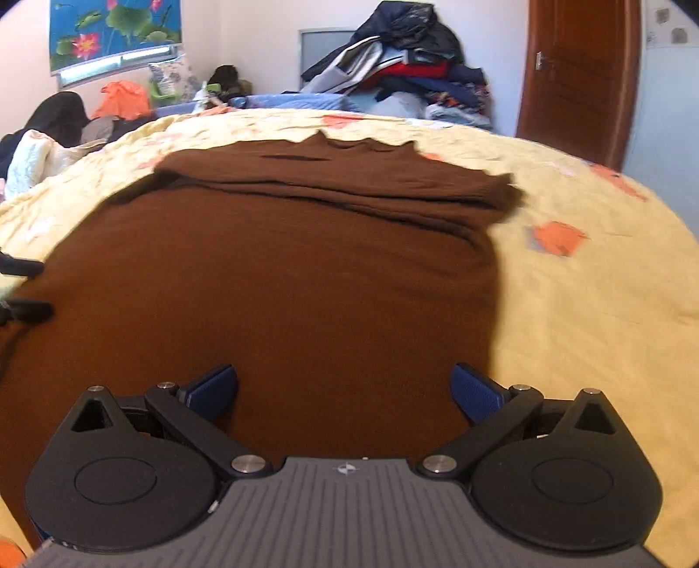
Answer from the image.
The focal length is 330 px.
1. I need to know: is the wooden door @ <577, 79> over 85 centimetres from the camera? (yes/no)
Yes.
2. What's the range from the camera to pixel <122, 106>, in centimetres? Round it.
That's 110 centimetres.
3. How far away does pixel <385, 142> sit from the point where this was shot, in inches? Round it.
That's 18 inches.
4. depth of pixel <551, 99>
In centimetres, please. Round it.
I'd say 169 centimetres.
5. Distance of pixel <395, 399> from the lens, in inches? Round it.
Depth: 5 inches.
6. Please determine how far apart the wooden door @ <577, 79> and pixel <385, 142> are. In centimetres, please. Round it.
It comes to 229 centimetres.
